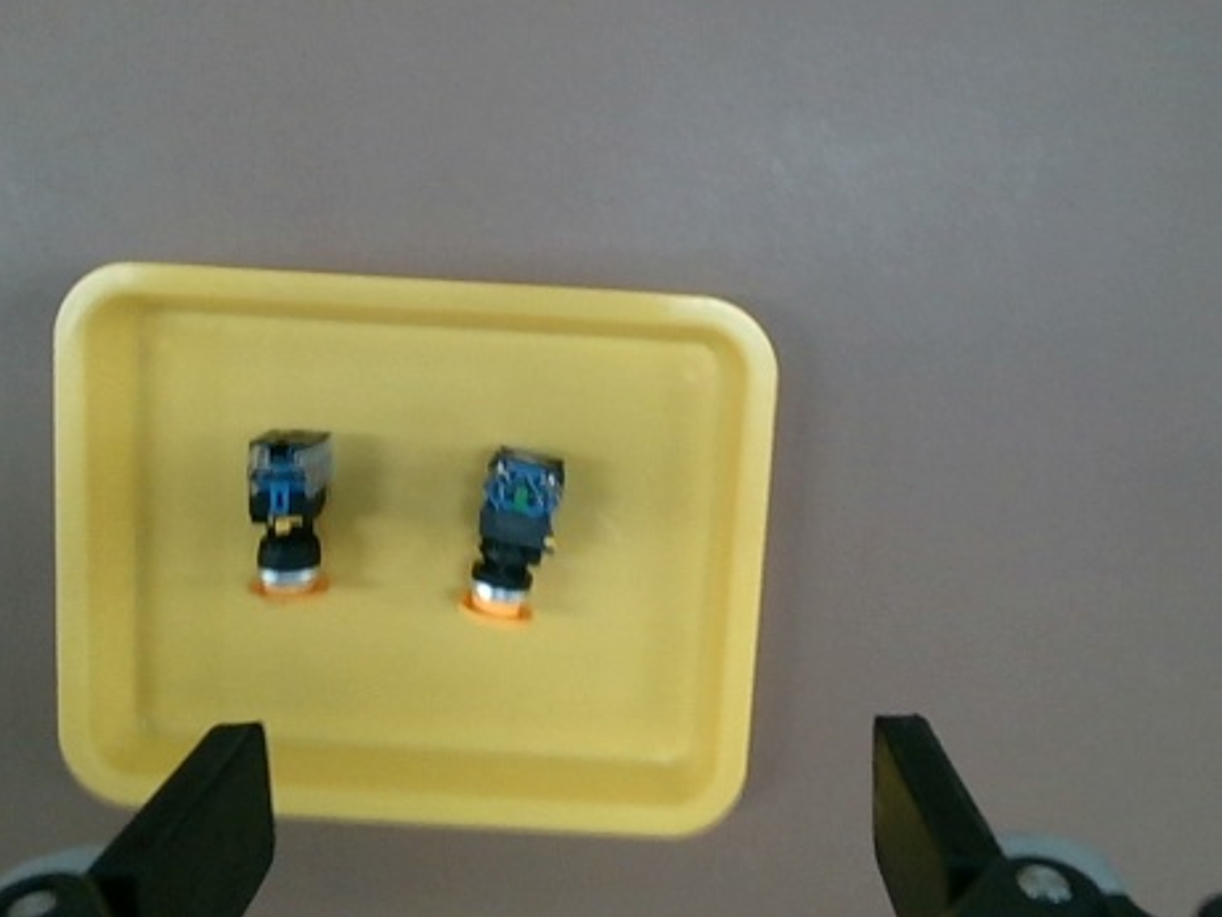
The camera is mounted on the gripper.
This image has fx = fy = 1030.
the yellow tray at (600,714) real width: 331 millimetres
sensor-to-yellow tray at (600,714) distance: 521 millimetres
